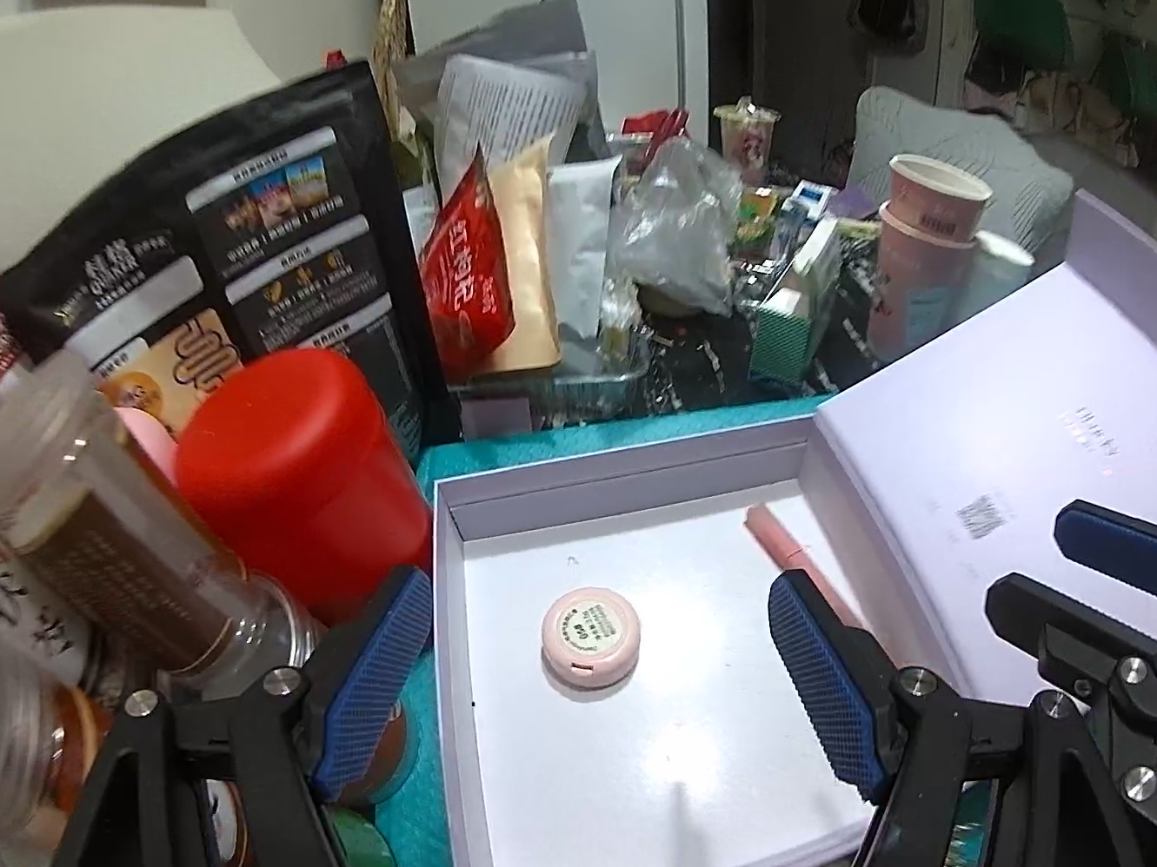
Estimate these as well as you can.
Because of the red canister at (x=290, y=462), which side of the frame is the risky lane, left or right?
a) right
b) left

b

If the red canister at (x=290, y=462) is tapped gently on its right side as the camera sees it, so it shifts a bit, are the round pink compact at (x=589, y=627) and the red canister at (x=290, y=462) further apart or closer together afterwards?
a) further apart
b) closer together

a

